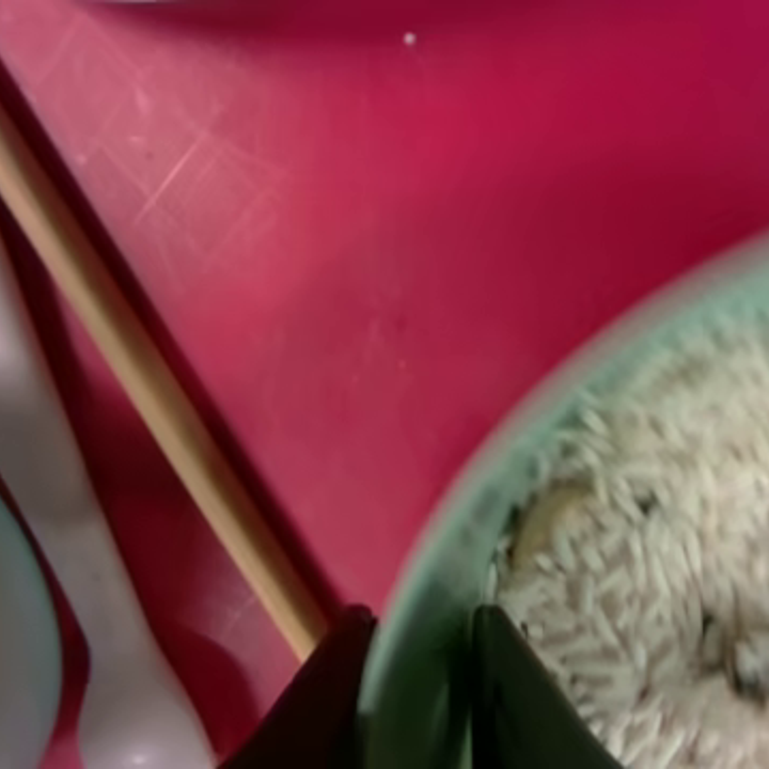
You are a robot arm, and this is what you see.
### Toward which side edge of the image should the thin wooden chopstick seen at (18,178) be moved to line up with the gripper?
right

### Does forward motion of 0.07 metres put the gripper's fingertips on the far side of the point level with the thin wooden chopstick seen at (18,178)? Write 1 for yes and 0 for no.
1

